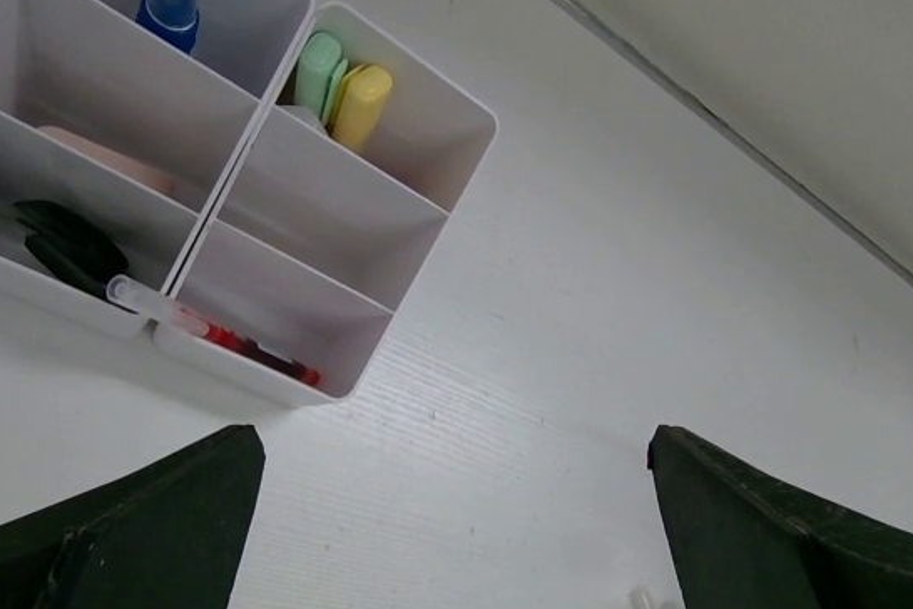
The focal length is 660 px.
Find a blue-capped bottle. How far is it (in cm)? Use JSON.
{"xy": [169, 14], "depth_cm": 25.6}
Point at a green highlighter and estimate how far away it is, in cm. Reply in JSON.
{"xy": [321, 57], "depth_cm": 28.6}
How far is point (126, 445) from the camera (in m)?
0.332
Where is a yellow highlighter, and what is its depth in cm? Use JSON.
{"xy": [367, 86], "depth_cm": 29.7}
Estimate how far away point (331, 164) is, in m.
0.304
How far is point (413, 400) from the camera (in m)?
0.421
